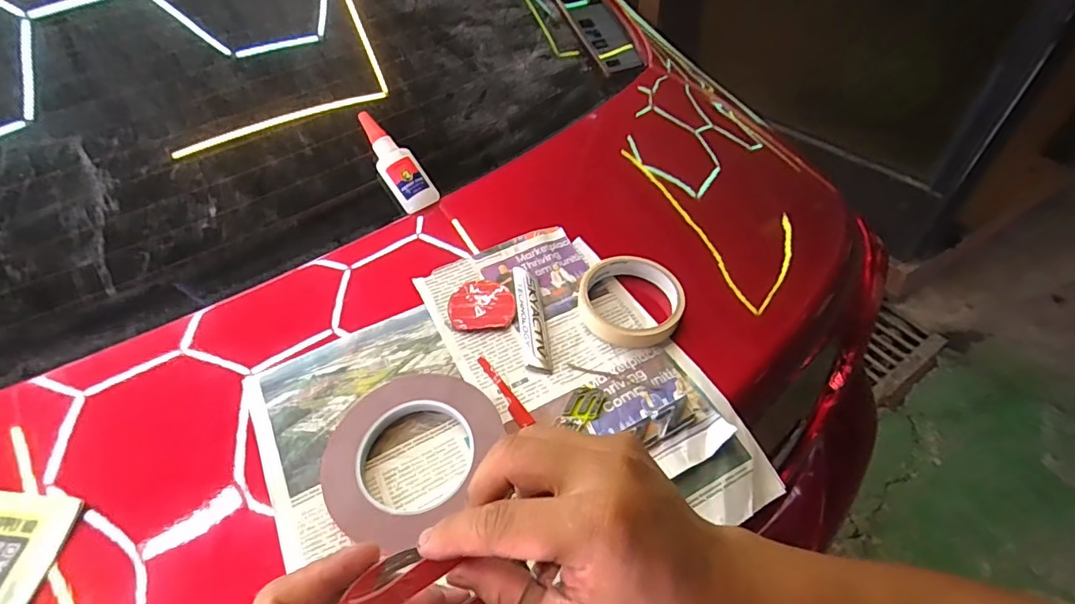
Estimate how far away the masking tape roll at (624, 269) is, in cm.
43.7
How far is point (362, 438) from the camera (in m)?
0.350
